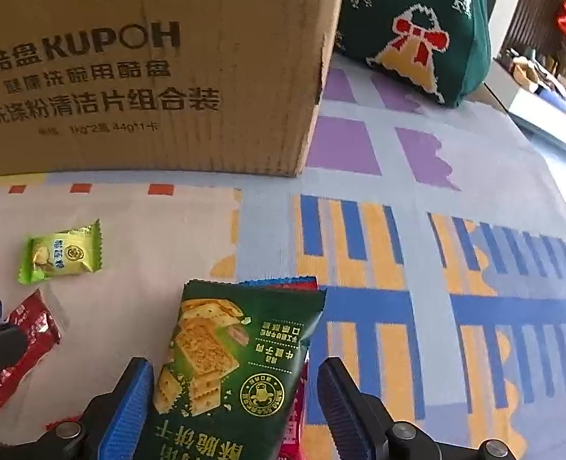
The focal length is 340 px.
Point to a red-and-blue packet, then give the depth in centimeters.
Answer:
(294, 444), 9.7 centimeters

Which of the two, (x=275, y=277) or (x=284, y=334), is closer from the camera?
(x=284, y=334)

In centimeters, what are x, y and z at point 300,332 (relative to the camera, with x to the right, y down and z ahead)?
(0.6, 3.3, 10.7)

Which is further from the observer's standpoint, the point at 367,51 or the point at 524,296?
the point at 367,51

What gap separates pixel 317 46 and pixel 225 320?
0.371 feet

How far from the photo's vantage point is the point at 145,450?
0.278 ft

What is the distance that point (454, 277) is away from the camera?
0.170m

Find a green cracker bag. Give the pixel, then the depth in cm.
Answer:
(231, 389), 9.6 cm

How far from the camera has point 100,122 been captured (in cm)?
15.0

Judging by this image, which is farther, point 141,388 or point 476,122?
point 476,122

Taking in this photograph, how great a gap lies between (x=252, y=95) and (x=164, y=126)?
4.7cm

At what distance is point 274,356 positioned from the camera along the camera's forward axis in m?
0.102

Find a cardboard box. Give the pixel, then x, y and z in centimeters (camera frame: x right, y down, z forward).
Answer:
(132,58), at (-6.1, -7.7, 12.3)

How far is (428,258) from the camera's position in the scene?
175mm

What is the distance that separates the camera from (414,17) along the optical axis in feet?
0.766

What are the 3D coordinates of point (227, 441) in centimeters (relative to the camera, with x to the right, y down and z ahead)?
(-1.5, 6.3, 8.7)

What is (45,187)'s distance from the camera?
16.8 cm

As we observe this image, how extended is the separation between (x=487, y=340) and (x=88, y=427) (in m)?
0.180

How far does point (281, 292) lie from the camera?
0.388 ft

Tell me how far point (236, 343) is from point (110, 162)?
0.437 ft
